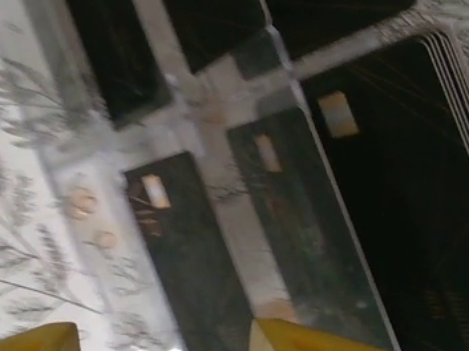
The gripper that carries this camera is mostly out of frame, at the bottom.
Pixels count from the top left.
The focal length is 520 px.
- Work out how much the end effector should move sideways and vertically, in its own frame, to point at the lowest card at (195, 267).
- Right: 11 millimeters, then down: 34 millimeters.
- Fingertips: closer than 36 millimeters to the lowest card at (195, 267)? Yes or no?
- No.
